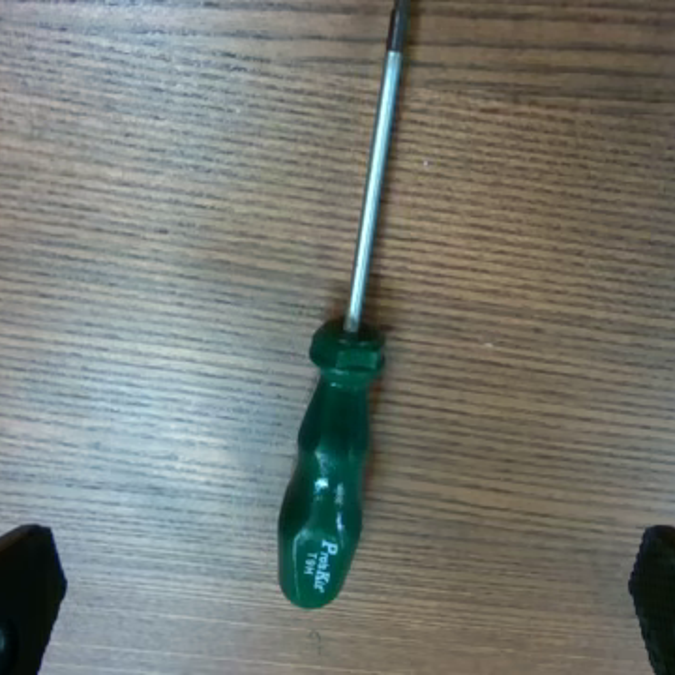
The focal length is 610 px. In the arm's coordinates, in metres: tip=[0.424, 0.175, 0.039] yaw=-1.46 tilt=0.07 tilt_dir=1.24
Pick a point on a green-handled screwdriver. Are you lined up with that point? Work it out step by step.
Green-handled screwdriver: pixel (323, 497)
Spot straight below the gripper: (360, 425)
Gap right in the image ~ -0.008 m
Gap up in the image ~ -0.017 m
Image right, in the arm's axes = (cos(yaw), sin(yaw)) = (cos(-1.46), sin(-1.46)) = (0.111, -0.994)
Image up, in the arm's axes = (-sin(yaw), cos(yaw)) = (0.994, 0.111)
Move = gap right * image right + gap up * image up = -0.008 * (0.111, -0.994) + (-0.017) * (0.994, 0.111) = (-0.018, 0.006) m
Goal = tip + move = (0.424, 0.175) + (-0.018, 0.006) = (0.406, 0.181) m
Distance to move = sqrt((-0.018)**2 + 0.006**2) = 0.019 m
Lined up (within 0.02 m)? 0.019 < 0.02, so yes
